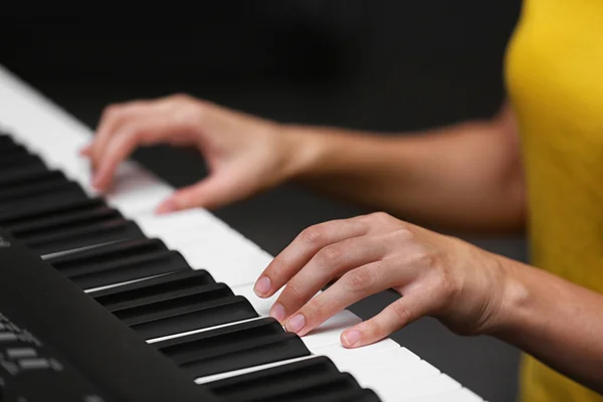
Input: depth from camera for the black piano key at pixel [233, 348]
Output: That's 81.2 cm.
